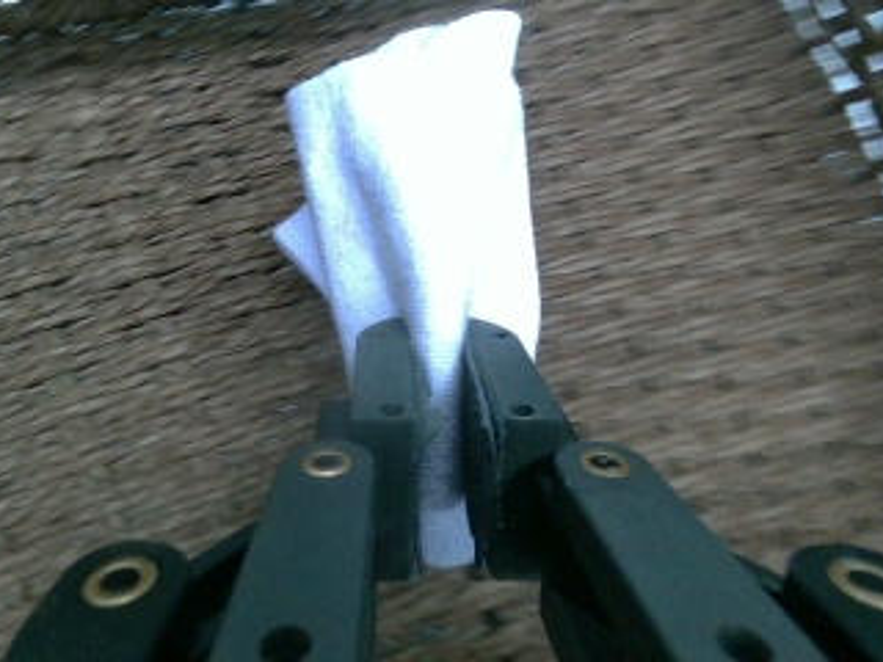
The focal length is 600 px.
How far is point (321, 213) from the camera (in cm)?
11.6
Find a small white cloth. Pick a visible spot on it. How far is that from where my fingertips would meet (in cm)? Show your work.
Where the fingertips would meet: pixel (427, 370), depth ~ 11.4 cm
Small white cloth: pixel (407, 241), depth ~ 10.2 cm
Forward = object depth - fingertip depth = 10.2 - 11.4 = -1.2 cm
Right of the fingertips ~ -0.4 cm
Down from the fingertips ~ -2.3 cm
Straight-line distance = sqrt(forward**2 + right**2 + down**2) = sqrt((-1.2)**2 + (-0.4)**2 + (-2.3)**2) = 2.6 cm
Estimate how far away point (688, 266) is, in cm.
18.7
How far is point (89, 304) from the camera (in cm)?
14.9
